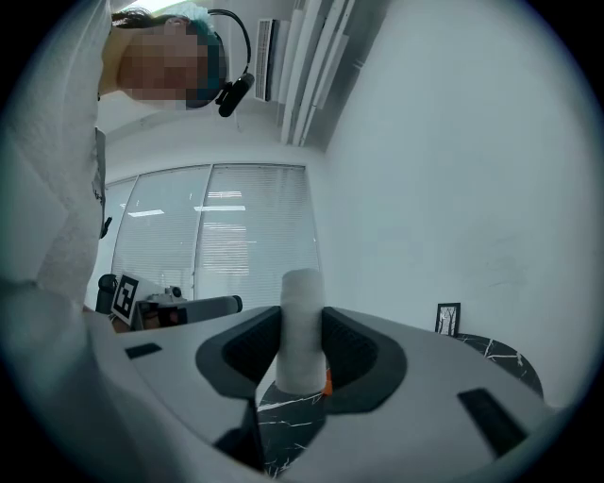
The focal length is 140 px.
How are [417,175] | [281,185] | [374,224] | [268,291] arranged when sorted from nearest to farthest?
[417,175] < [374,224] < [268,291] < [281,185]

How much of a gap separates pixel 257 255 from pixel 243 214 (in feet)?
1.33

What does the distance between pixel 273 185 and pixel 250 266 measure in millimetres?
848

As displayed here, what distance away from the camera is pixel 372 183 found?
0.94 m

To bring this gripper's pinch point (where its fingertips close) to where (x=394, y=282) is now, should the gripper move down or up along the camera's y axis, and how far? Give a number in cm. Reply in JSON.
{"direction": "down", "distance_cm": 22.6}

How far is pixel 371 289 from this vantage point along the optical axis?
0.99m

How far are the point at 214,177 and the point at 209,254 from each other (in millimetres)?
817

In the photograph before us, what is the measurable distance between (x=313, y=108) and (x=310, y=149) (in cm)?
55.2

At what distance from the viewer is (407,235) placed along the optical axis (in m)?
0.69

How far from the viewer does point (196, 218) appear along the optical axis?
1113mm

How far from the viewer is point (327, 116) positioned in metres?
1.52

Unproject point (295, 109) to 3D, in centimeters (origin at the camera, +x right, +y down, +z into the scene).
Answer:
(-8.9, -142.5, 125.3)

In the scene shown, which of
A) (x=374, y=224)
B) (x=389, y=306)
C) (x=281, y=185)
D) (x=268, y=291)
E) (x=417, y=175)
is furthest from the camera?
(x=281, y=185)

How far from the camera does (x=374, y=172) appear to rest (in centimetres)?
90.2

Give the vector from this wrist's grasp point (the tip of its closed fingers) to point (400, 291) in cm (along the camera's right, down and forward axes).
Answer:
(58.5, 26.4, 61.6)

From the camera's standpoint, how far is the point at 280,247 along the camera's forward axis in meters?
1.24

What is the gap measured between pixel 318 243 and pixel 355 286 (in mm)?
522

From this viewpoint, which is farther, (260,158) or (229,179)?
(260,158)

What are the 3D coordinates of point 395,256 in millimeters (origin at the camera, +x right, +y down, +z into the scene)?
(559, 110, 770)

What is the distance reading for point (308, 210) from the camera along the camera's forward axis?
1.41 m

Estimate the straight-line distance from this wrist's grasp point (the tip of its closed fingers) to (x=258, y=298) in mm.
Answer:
1108

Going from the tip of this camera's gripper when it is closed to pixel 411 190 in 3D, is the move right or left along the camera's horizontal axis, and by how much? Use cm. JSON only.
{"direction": "right", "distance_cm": 58.4}

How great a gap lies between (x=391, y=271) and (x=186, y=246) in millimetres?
1592

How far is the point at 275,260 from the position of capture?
3.903 feet

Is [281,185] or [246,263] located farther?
[281,185]

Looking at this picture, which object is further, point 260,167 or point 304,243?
point 260,167

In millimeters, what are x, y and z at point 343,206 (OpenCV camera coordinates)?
(397, -324, 1386)
